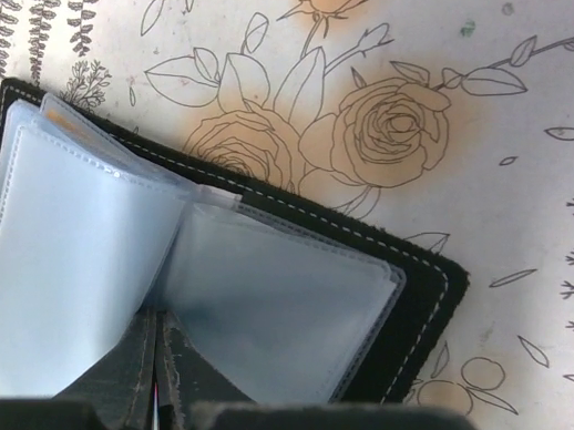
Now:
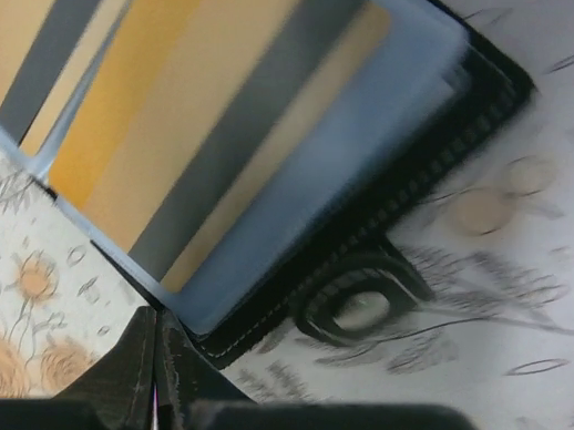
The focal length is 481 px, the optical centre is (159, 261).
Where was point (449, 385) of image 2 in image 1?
out of view
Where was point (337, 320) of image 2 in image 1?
out of view
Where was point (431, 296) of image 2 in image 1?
out of view
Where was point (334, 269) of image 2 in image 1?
out of view
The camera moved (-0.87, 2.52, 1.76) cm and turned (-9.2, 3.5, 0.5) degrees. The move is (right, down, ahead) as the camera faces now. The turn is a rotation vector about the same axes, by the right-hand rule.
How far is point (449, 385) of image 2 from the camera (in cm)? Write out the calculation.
Same point in image 1: out of view, so can't triangulate
Estimated depth ≈ 11.8 cm
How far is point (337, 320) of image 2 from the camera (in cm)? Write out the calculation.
Same point in image 1: out of view, so can't triangulate
Estimated depth ≈ 12.4 cm
